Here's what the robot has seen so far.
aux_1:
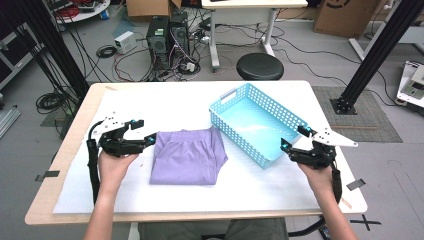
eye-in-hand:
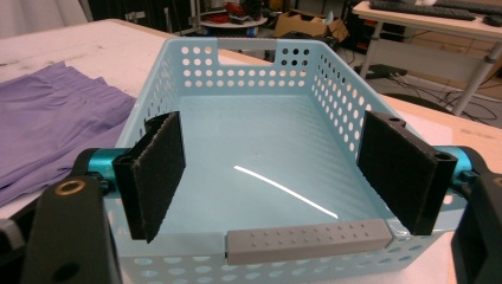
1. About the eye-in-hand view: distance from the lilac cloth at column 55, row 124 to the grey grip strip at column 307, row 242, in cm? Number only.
29
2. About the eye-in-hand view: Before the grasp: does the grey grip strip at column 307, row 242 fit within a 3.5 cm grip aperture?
yes
